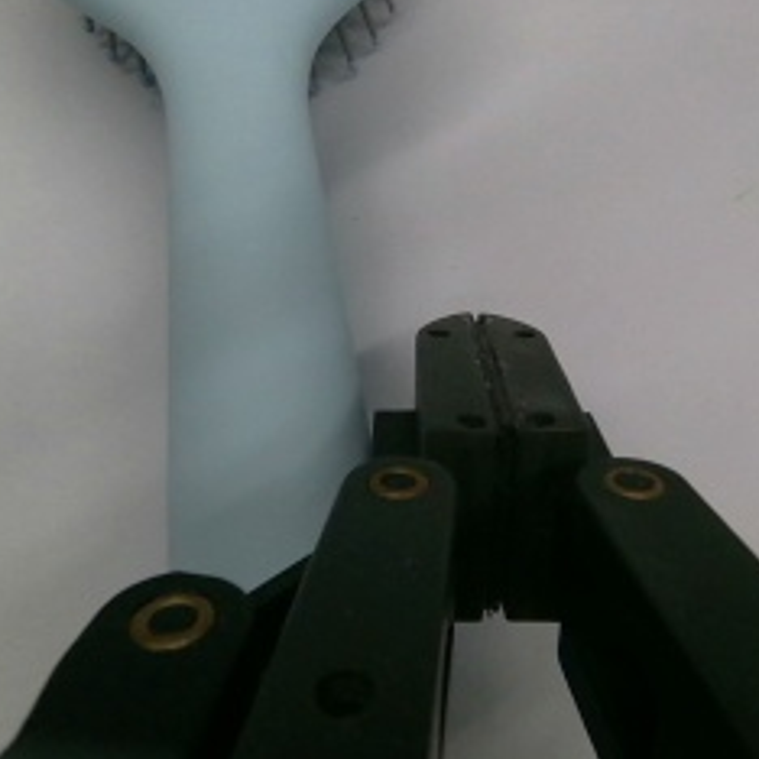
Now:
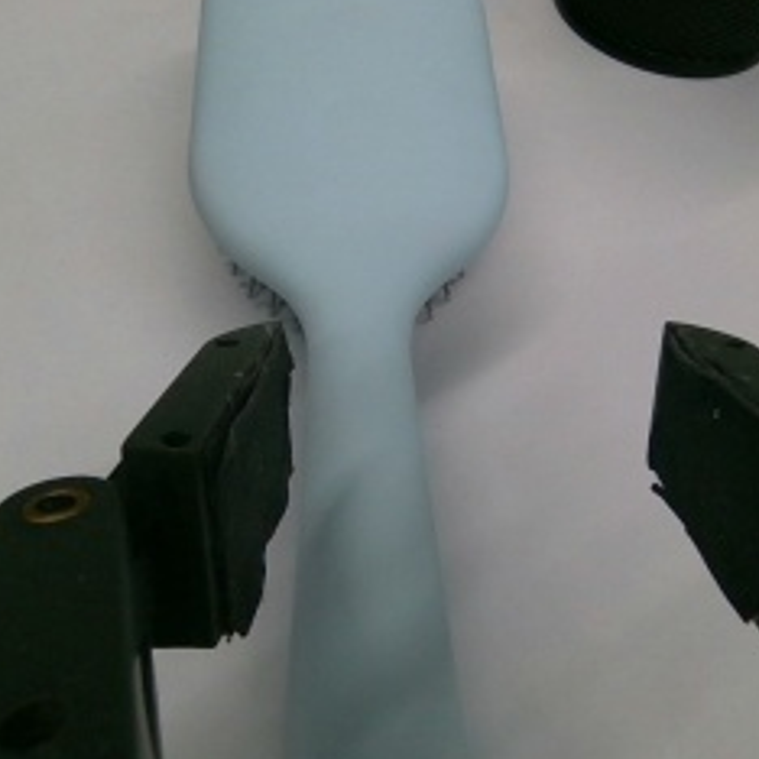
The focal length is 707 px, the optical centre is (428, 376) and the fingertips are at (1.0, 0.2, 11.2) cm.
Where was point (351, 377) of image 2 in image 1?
[227, 147]
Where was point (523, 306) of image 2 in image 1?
[477, 56]
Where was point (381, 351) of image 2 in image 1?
[266, 111]
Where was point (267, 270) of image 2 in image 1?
[123, 21]
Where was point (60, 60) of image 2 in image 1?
out of view
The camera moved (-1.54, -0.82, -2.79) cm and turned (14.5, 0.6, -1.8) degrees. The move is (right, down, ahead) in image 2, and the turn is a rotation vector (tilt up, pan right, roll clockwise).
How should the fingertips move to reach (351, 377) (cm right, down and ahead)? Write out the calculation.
Match in image 1: (227, 147)
Lens distortion: small
Corrected for the turn = (227, 147) rotated by (-14.5, -0.6, 1.8) degrees = (233, 327)
Parallax in x = 233 - 351 = -118 px
Pixels from centre = 233 - 428 = -195 px
Depth = (focal length * move right - pixels from centre * move ahead) / parallax = (707 * (-1.54) - (-195) * (-2.79)) / (-118) = (-1088.78 - 544.05) / (-118) = -1632.83 / (-118) = 13.8 cm
Right of the camera = (x - centre x) * depth / focal length = (351 - 428) * 13.8 / 707 = -1.5 cm
Down from the camera = (y - centre y) * depth / focal length = (377 - 376) * 13.8 / 707 = 0.0 cm
From the fingertips = (right, down, depth) - fingertips = (-1.5, 0.0, 13.8) - (1.0, 0.2, 11.2) = (-2.5, -0.2, 2.6) cm
Between the fingers? no
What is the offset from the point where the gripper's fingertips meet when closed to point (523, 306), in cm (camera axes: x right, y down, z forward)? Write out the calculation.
Match in image 1: (477, 56)
Lens distortion: small
Corrected for the turn = (477, 56) rotated by (-14.5, -0.6, 1.8) degrees = (473, 255)
Parallax in y = 255 - 306 = -51 px
Pixels from centre = 255 - 376 = -121 px
Depth = (focal length * move down - pixels from centre * move ahead) / parallax = (707 * (-0.82) - (-121) * (-2.79)) / (-51) = (-579.74 - 337.59) / (-51) = -917.33 / (-51) = 18.0 cm
Right of the camera = (x - centre x) * depth / focal length = (523 - 428) * 18.0 / 707 = 2.4 cm
Down from the camera = (y - centre y) * depth / focal length = (306 - 376) * 18.0 / 707 = -1.8 cm
From the fingertips = (right, down, depth) - fingertips = (2.4, -1.8, 18.0) - (1.0, 0.2, 11.2) = (1.4, -2.0, 6.8) cm
Between the fingers? no
